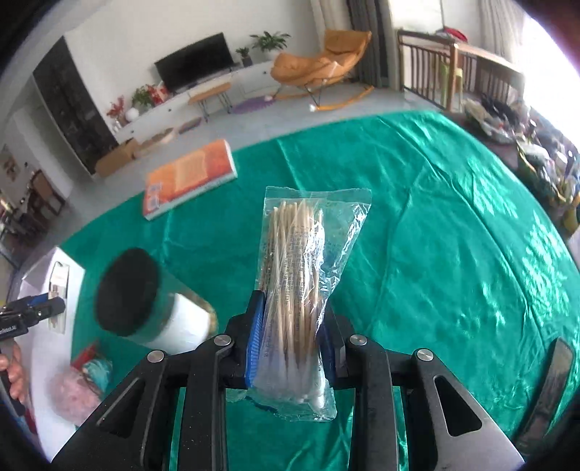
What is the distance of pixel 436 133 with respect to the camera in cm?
35.5

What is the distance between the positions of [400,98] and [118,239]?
2.287 meters

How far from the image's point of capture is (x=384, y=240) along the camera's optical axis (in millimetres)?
248

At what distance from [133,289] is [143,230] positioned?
0.285 metres

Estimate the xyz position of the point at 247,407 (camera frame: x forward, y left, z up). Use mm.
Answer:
(174, 39, -163)

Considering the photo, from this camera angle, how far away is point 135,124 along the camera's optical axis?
6.650 ft

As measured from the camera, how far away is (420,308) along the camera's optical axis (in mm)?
194

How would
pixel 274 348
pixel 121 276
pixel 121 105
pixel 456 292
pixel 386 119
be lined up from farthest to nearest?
1. pixel 121 105
2. pixel 386 119
3. pixel 456 292
4. pixel 121 276
5. pixel 274 348

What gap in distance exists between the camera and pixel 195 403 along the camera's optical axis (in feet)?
0.148

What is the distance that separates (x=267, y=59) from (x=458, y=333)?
9.264ft

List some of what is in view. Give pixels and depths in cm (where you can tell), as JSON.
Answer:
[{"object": "phone", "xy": [551, 391]}, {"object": "black lid", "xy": [131, 290], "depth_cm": 14.1}, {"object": "orange book", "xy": [189, 178], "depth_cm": 39.1}]

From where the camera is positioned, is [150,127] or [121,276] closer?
[121,276]

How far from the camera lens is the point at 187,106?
207.8cm

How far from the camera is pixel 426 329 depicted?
0.180m

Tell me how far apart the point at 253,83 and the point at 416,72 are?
1.730 m

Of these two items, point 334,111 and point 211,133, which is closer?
point 334,111

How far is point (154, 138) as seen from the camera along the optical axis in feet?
7.103

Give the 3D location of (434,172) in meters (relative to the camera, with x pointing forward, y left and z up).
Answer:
(0.294, -0.238, 0.111)
